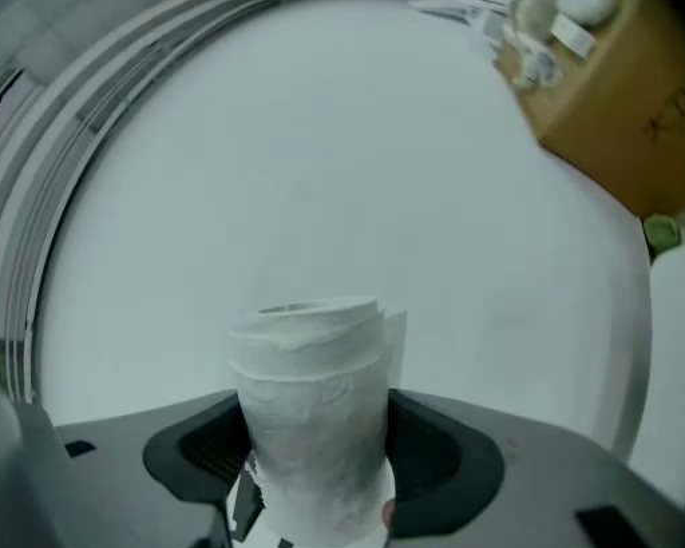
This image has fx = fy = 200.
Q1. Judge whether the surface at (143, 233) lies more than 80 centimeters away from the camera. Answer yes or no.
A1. no

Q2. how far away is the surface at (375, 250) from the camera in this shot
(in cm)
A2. 32.5 centimeters

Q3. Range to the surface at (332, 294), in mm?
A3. 305 millimeters

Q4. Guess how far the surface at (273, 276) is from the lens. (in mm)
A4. 315 millimeters

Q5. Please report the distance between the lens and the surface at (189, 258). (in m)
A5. 0.332 meters

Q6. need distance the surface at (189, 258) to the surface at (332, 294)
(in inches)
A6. 11.6 inches

